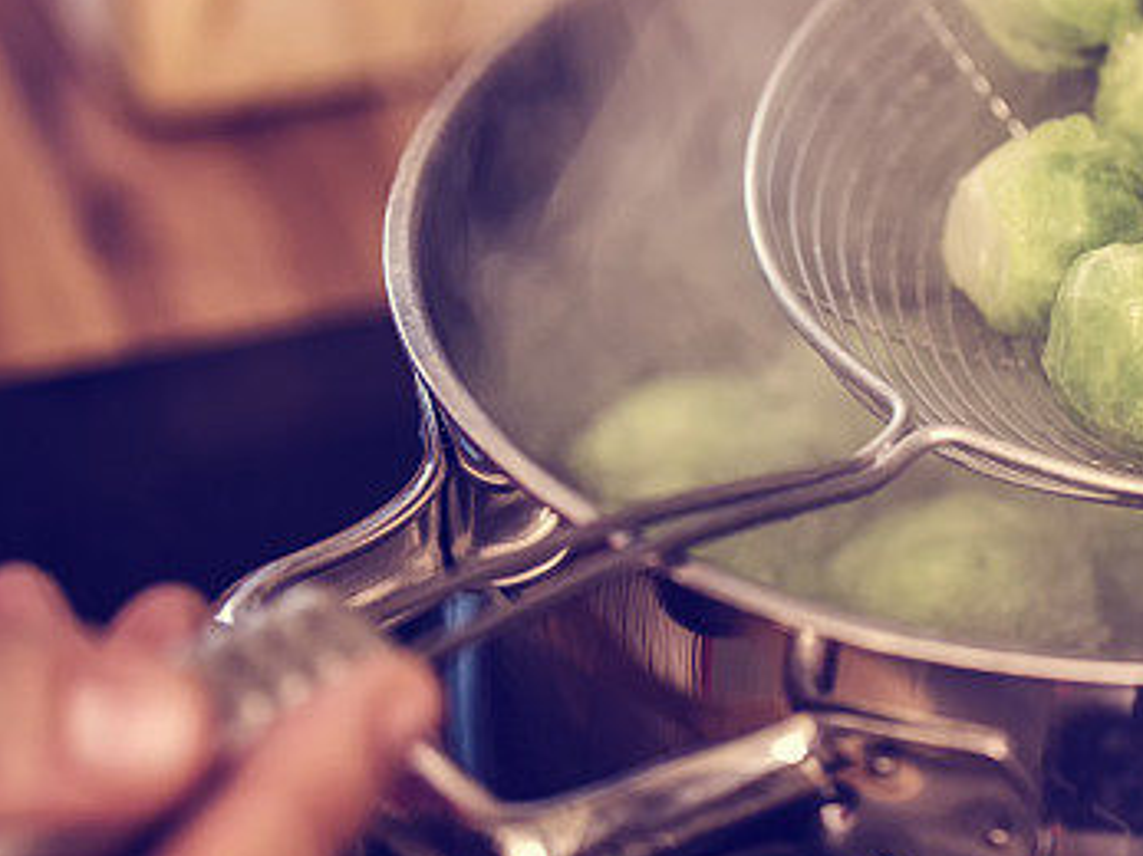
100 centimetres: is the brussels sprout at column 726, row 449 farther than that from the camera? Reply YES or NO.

NO

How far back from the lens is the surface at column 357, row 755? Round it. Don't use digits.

forty-four centimetres

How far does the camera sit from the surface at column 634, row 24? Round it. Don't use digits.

fifty-nine centimetres

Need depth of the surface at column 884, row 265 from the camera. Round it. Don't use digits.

sixty-one centimetres

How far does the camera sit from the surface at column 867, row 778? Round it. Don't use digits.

forty-seven centimetres

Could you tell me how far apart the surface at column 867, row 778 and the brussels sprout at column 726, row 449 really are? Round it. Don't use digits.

twelve centimetres

